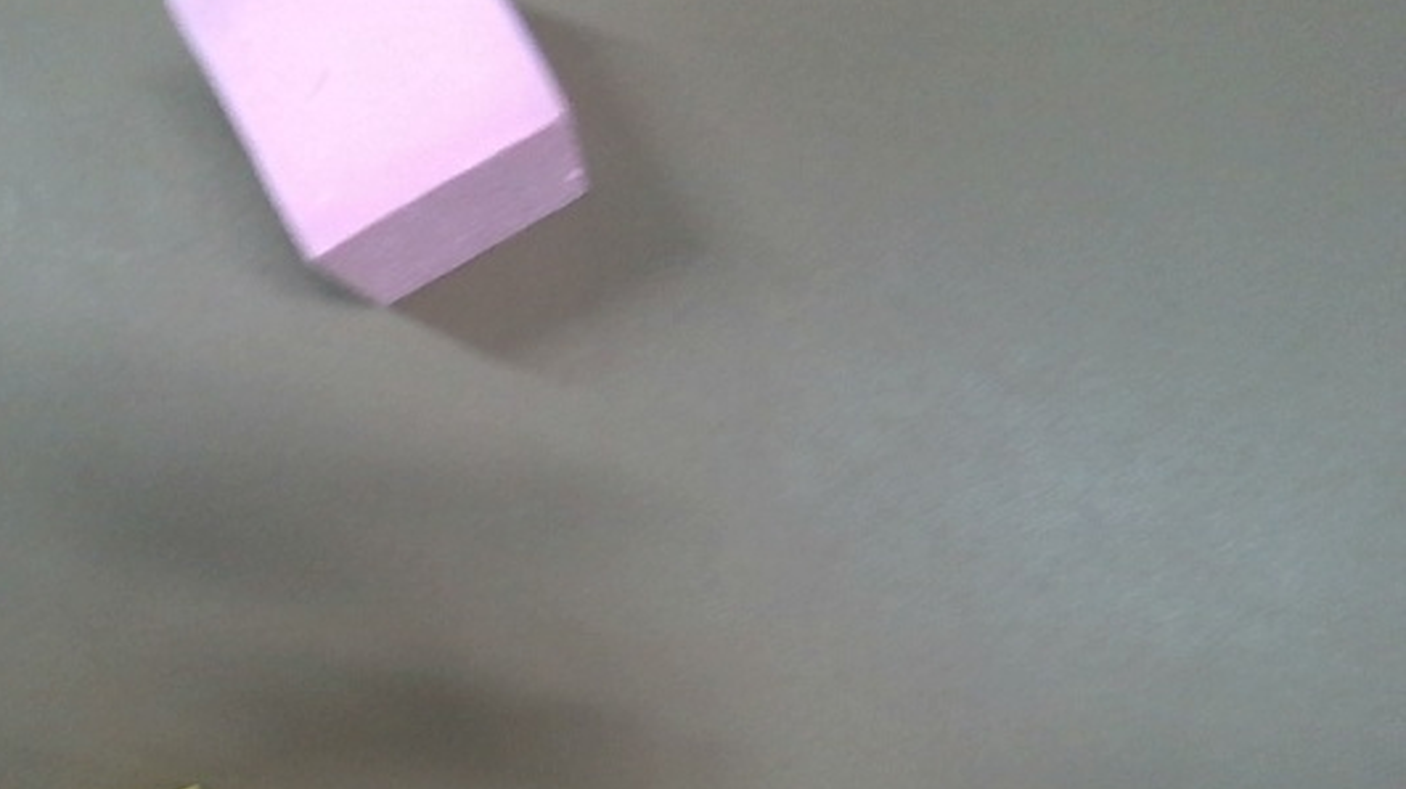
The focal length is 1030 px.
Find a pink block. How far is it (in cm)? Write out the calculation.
Position in the image: (390, 96)
Edges: (251, 159), (514, 11)
Span in the image = sqrt((514 - 251)^2 + (159 - 11)^2) = 302 px
Physical span ≈ 6.0 cm
Distance = focal length * physical span / span in the image = 1030 * 6.0 / 302 = 20.5 cm
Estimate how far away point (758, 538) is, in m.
0.258
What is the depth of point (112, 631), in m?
0.275
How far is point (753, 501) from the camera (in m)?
0.258
